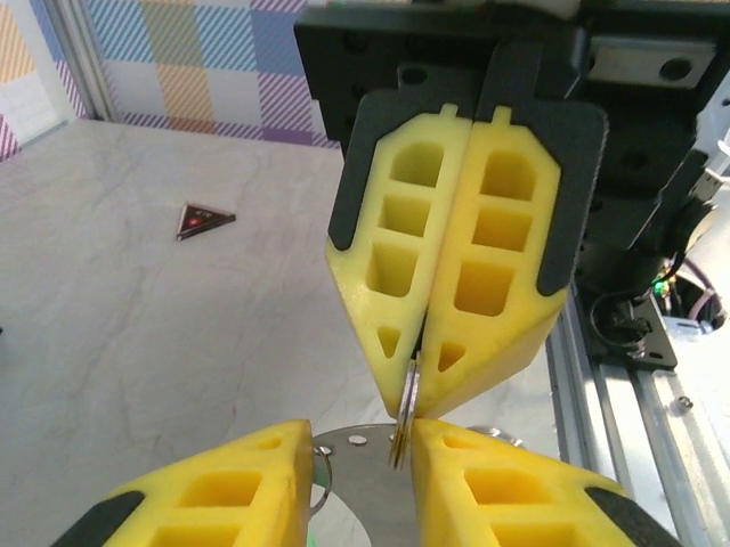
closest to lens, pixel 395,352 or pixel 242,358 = pixel 395,352
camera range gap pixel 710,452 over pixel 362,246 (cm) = 22
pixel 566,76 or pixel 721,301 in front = pixel 566,76
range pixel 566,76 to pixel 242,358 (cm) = 33
